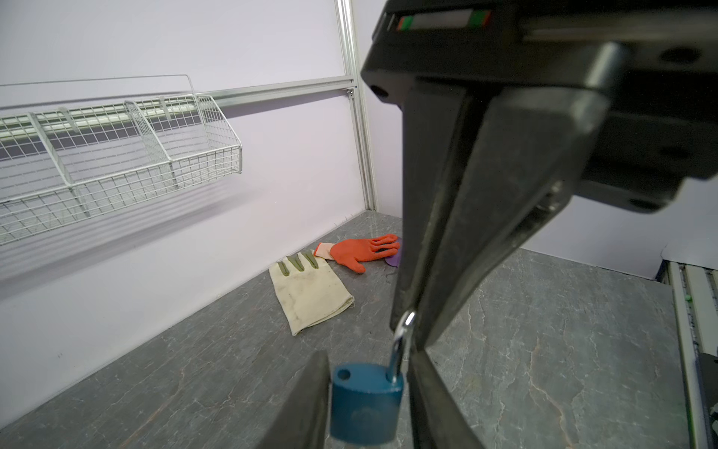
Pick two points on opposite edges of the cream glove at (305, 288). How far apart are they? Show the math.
Real size ~ 12.9 cm
Edge pixels: (279, 301), (335, 274)
Size in the image = sqrt((335 - 279)**2 + (301 - 274)**2) = 62 px
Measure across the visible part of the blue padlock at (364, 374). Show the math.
Real size ~ 2.4 cm
Edge pixels: (334, 370), (403, 381)
Size in the image = sqrt((403 - 334)**2 + (381 - 370)**2) = 70 px
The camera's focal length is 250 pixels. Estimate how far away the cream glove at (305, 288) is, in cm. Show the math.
Distance = focal length * real size / size in the image = 250 * 12.9 / 62 = 52.0 cm
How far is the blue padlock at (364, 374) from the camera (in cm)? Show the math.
Distance = focal length * real size / size in the image = 250 * 2.4 / 70 = 8.6 cm
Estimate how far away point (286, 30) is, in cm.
62.1
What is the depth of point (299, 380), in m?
0.076
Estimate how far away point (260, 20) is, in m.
0.574
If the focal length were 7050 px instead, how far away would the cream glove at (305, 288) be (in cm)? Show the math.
Distance = focal length * real size / size in the image = 7050 * 12.9 / 62 = 1466.9 cm
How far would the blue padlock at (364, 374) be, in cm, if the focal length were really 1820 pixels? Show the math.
Distance = focal length * real size / size in the image = 1820 * 2.4 / 70 = 62.4 cm
